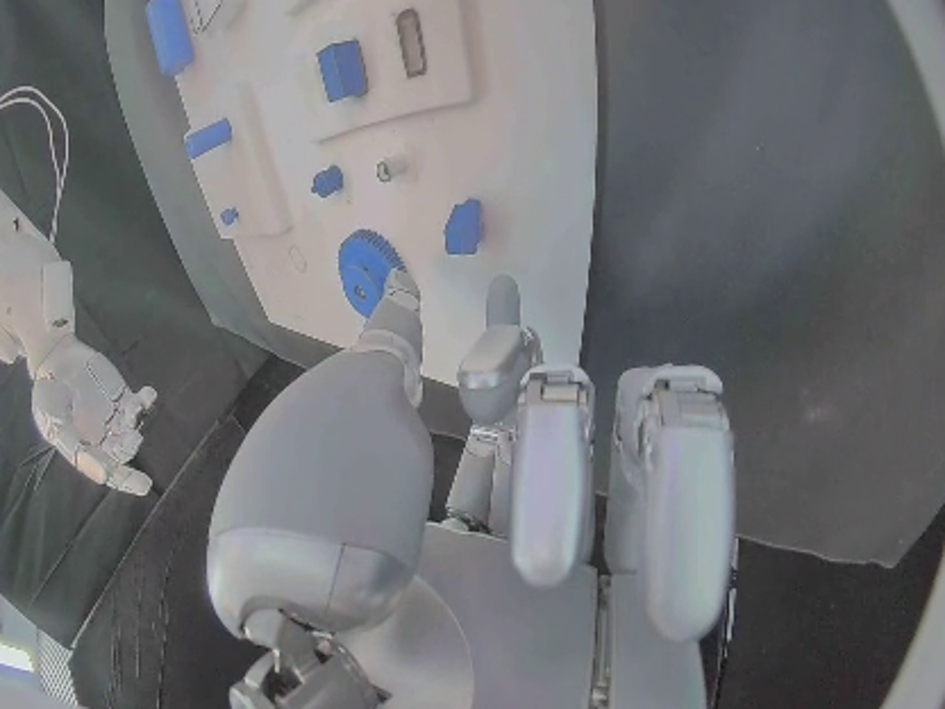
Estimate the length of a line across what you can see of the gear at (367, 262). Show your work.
True span ≈ 4.6 cm
Edge pixels: (346, 294), (383, 239)
Span in the image = √((383 − 346)² + (294 − 239)²) = 66 px
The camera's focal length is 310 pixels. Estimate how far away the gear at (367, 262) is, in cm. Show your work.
Depth = focal length × true span / span in the image = 310 × 4.6 / 66 = 21.6 cm
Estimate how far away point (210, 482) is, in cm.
88.7
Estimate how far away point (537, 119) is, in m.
0.113
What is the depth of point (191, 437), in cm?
103.9
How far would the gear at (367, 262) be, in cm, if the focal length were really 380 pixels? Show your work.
Depth = focal length × true span / span in the image = 380 × 4.6 / 66 = 26.5 cm
